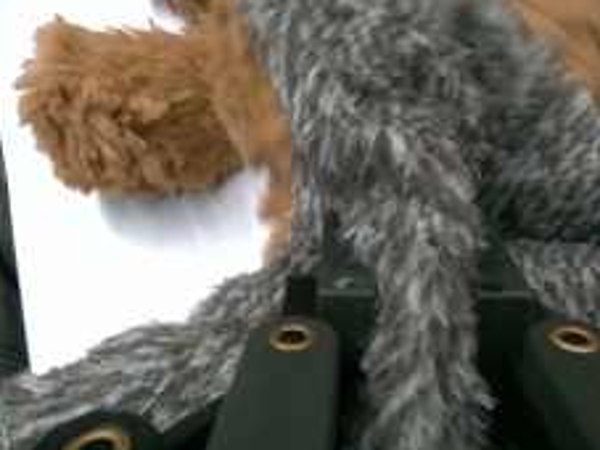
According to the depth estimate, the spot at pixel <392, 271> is eight centimetres from the camera.
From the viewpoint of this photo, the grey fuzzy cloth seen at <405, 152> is eight centimetres away.
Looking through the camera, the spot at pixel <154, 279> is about nineteen centimetres away.
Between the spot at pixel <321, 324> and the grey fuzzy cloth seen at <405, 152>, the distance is three centimetres.
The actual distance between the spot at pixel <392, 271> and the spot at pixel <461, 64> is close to four centimetres.
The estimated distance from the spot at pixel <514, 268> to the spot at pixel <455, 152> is two centimetres.
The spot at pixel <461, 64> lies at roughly nine centimetres from the camera.
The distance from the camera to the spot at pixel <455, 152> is eight centimetres.
